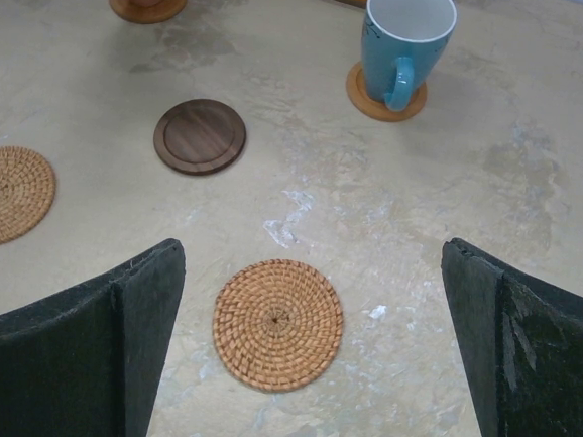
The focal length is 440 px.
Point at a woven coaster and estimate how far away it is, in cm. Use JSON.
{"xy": [278, 310], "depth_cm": 36.3}
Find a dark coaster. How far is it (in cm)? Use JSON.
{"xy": [201, 131], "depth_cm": 43.6}
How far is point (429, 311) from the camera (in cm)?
37.8
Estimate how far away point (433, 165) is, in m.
0.447
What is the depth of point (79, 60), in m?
0.474
